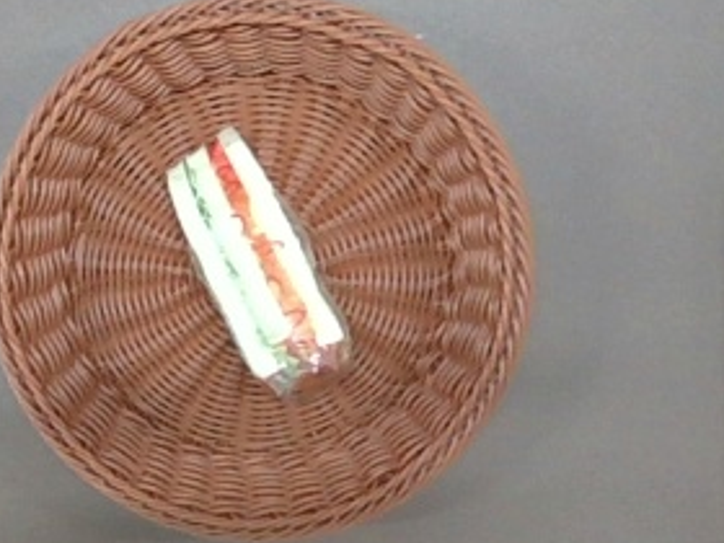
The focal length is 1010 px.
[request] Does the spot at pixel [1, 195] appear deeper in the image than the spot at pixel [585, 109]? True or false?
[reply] False.
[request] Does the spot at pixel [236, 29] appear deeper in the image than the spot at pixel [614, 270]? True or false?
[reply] False.
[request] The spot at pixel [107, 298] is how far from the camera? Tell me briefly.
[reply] Looking through the camera, the spot at pixel [107, 298] is about 57.5 cm away.
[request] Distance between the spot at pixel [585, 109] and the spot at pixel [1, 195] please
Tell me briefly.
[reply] Going straight from the spot at pixel [585, 109] to the spot at pixel [1, 195] covers 32.9 cm.
